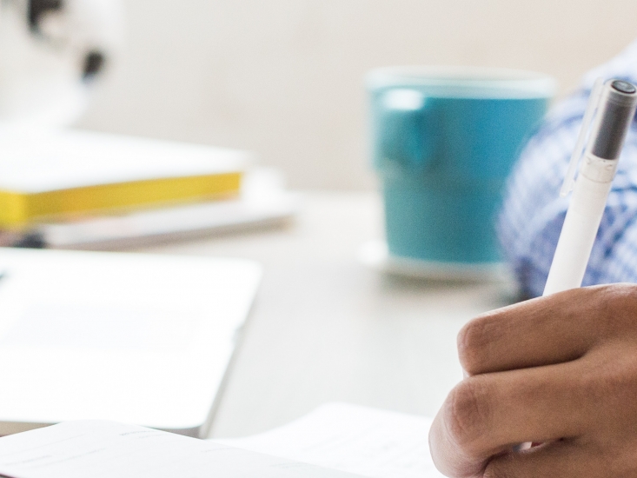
What is the Euclidean distance between the blue ceramic mug at 448,157 and the spot at pixel 48,89?
275 mm.
what depth is the blue ceramic mug at 448,157 at
724 mm.
The spot at pixel 433,228 or the spot at pixel 609,408, farther from camera?
The spot at pixel 433,228.
Please report the distance between the lens and the spot at pixel 48,89.
876 mm.
What's the z-distance of the spot at pixel 513,363 from the camera?
408 mm.
